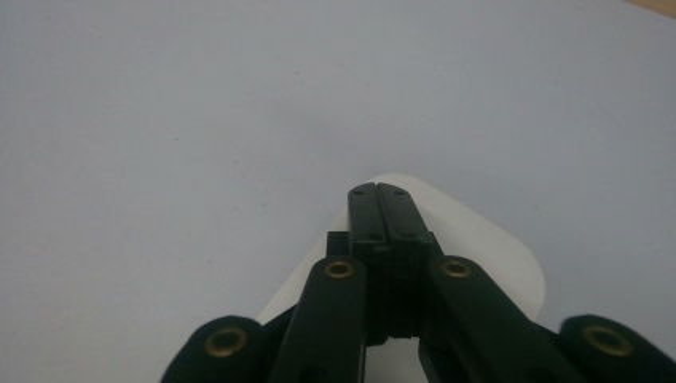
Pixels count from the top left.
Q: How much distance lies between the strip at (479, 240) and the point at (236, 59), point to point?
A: roughly 151 millimetres
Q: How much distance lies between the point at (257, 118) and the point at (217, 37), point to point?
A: roughly 63 millimetres
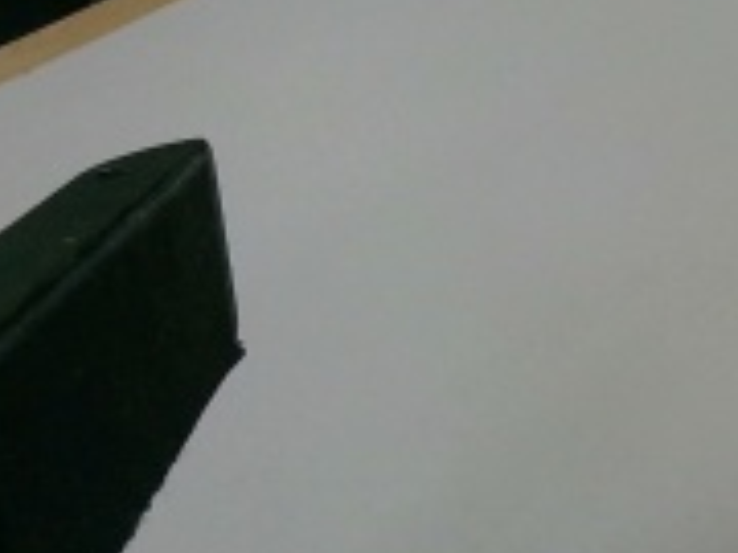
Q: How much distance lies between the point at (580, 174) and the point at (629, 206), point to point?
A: roughly 26 millimetres
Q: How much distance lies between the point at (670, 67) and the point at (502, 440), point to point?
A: roughly 169 millimetres
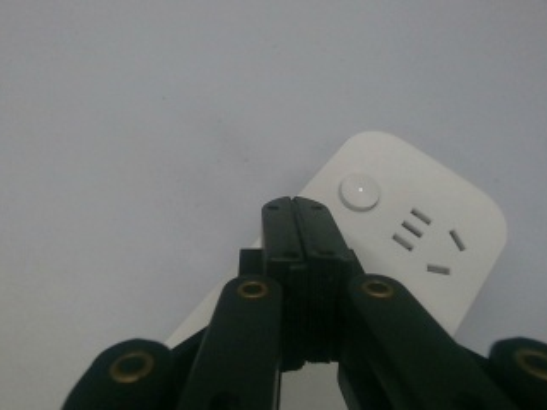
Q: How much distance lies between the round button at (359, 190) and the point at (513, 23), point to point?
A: roughly 180 millimetres
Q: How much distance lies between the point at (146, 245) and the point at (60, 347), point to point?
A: roughly 49 millimetres
